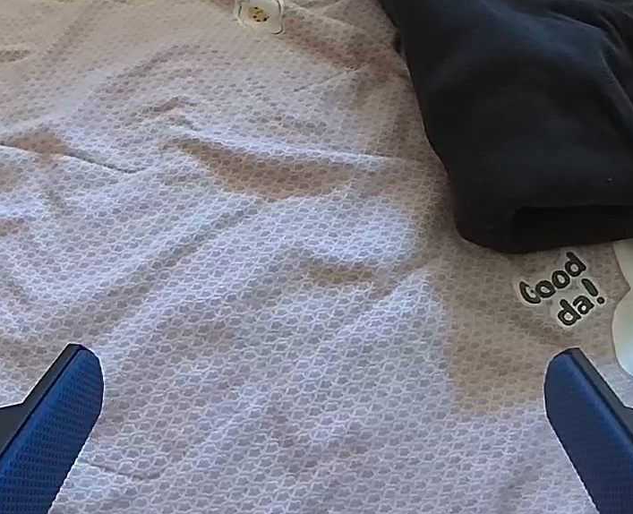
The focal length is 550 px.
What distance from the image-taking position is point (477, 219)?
0.699ft

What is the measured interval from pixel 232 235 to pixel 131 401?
0.08m

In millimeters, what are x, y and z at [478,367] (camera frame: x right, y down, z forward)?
(62, 44, 205)

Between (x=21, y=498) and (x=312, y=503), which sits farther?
(x=312, y=503)

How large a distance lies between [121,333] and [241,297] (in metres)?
0.05

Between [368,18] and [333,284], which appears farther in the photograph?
[368,18]

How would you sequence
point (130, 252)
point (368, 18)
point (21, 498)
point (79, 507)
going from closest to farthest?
point (21, 498) → point (79, 507) → point (130, 252) → point (368, 18)

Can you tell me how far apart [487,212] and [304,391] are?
3.86 inches

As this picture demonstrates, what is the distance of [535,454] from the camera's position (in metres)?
0.19

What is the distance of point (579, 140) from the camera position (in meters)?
0.21

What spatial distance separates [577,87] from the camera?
212 mm

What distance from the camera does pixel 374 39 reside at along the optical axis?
291 millimetres

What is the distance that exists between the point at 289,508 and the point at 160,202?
134 mm

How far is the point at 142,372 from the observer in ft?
0.63

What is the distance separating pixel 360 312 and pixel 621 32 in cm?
20.2

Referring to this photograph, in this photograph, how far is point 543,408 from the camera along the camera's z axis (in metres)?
0.20

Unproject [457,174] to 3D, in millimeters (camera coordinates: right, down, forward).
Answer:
(58, -33, 217)

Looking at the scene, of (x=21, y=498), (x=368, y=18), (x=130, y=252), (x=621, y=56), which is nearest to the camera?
(x=21, y=498)

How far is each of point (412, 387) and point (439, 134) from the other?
10.6cm

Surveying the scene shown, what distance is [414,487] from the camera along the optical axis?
0.591ft

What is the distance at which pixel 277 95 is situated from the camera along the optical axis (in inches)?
10.40

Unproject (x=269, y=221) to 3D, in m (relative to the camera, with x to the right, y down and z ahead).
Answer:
(-0.019, -0.015, 0.228)

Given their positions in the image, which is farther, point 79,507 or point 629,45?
point 629,45
